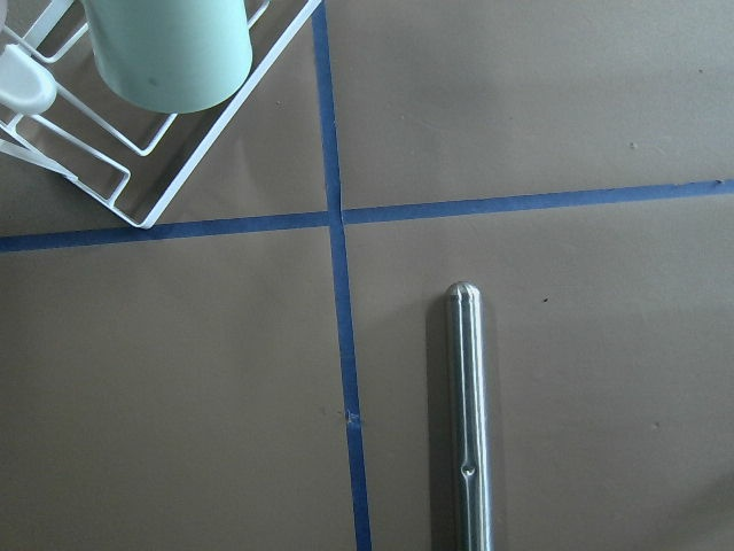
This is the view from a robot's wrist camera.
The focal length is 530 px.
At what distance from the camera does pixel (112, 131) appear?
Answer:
34.4 centimetres.
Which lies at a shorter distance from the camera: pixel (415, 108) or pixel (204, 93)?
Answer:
Pixel (204, 93).
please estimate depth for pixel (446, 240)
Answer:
35.7 centimetres.
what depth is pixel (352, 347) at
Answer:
35.3 centimetres.
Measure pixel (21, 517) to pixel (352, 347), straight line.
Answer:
24.0 centimetres.
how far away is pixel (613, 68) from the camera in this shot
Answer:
36.2 centimetres.
